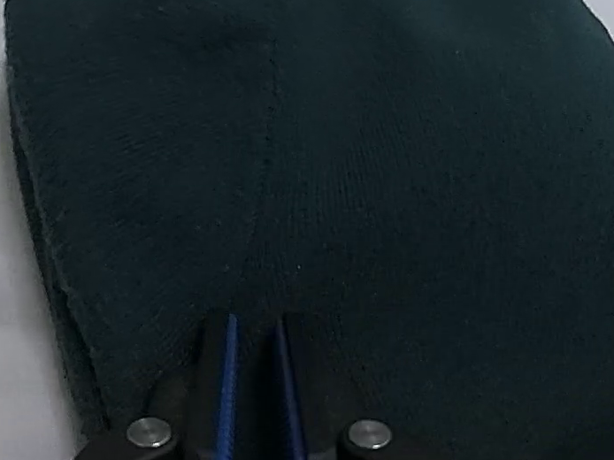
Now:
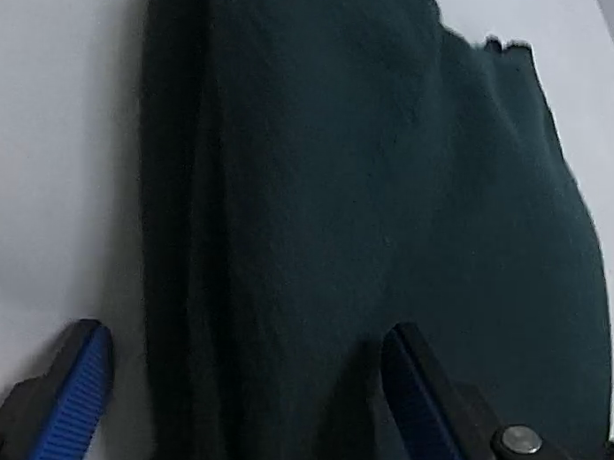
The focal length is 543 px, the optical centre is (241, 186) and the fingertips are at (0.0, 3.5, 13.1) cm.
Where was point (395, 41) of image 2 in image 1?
[226, 21]
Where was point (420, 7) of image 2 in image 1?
out of view
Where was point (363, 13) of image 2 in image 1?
[175, 14]
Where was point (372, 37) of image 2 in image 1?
[191, 31]
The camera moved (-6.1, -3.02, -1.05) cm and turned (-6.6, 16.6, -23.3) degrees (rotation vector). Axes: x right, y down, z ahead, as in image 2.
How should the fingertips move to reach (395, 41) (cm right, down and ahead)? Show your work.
In image 1: (226, 21)
Lens distortion: small
With the camera's turn undone = (226, 21) rotated by (6.6, -16.6, 23.3) degrees = (150, -80)
Parallax in x = 150 - 395 = -245 px
Pixels from centre = 150 - 241 = -91 px
Depth = (focal length × move right - pixels from centre × move ahead) / parallax = (543 × (-6.1) - (-91) × (-1.05)) / (-245) = (-3312.3 - 95.55) / (-245) = -3407.85 / (-245) = 13.9 cm
Right of the camera ≈ 4.2 cm
Down from the camera ≈ -3.9 cm
Offset = (right, down, depth) - fingertips = (4.2, -3.9, 13.9) - (0.0, 3.5, 13.1) = (4.2, -7.4, 0.8) cm
Between the fingers? no
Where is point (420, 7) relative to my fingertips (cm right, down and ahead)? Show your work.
In image 1: out of view, so can't triangulate
Depth ≈ 14.6 cm
Right of the camera ≈ 5.2 cm
Down from the camera ≈ -5.2 cm
Offset = (right, down, depth) - fingertips = (5.2, -5.2, 14.6) - (0.0, 3.5, 13.1) = (5.2, -8.7, 1.5) cm
Between the fingers? no
